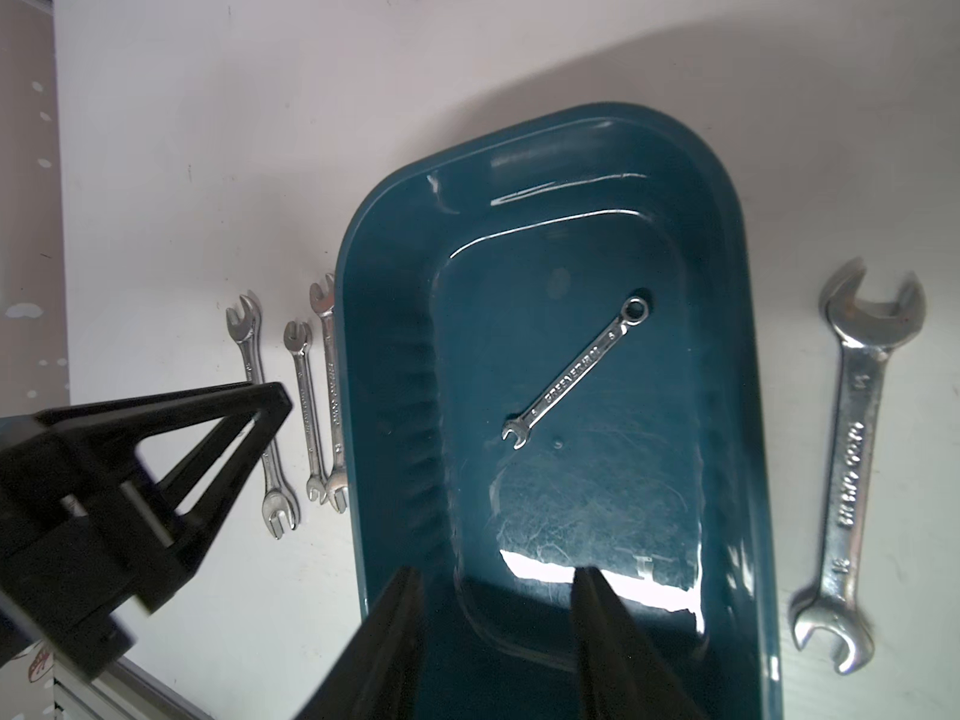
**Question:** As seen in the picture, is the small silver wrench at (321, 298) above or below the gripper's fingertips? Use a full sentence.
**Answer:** The small silver wrench at (321, 298) appears above the gripper's fingertips in the picture.

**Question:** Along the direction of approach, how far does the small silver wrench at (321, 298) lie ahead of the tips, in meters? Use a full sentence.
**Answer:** In the gripper's forward direction, the gap from the tips to the small silver wrench at (321, 298) measures 0.201 meters.

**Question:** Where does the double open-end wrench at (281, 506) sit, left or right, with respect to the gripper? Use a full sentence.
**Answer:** To center on the double open-end wrench at (281, 506), the arm must translate left.

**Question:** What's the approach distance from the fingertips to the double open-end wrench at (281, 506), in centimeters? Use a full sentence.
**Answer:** Along the tool axis, the double open-end wrench at (281, 506) sits beyond the tool tip by 16.1 centimeters.

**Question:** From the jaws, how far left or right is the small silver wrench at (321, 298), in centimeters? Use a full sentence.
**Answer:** For the fingers to line up with the small silver wrench at (321, 298), the hand should shift 11.7 centimeters left.

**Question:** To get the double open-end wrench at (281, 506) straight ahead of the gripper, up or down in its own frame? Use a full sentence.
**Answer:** In the tool frame, the vertical direction toward the double open-end wrench at (281, 506) is down.

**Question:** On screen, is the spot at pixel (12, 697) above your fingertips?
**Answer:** No.

